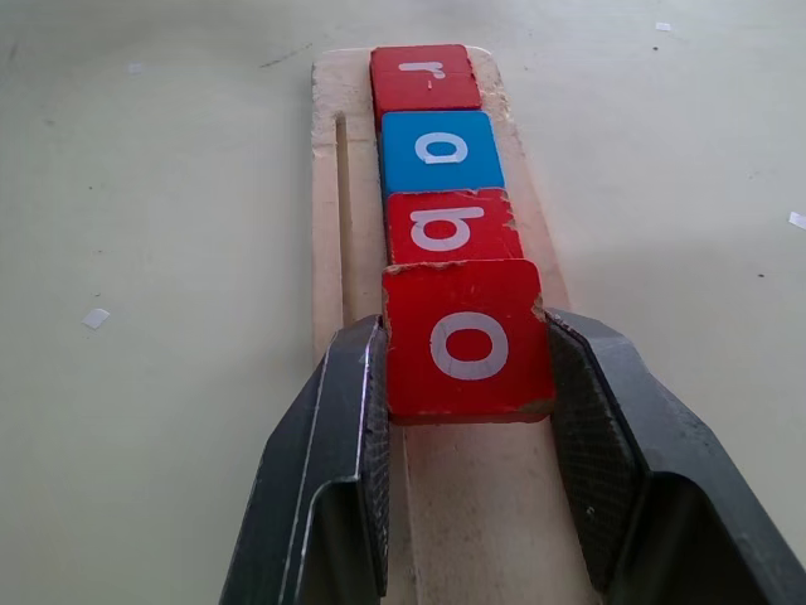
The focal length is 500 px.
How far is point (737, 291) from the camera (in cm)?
12.4
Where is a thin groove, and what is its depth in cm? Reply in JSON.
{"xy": [343, 158], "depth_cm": 14.0}
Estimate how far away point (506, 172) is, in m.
0.138
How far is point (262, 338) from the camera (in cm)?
11.5
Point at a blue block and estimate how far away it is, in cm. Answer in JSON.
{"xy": [443, 167], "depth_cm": 12.8}
